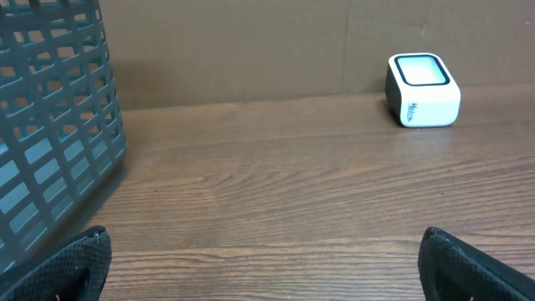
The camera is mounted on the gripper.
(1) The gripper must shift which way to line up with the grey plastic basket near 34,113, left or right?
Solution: left
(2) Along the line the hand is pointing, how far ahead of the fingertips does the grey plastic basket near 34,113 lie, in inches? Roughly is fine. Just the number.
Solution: 6
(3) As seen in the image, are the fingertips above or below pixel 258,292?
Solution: above
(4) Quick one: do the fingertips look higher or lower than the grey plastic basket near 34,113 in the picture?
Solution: lower
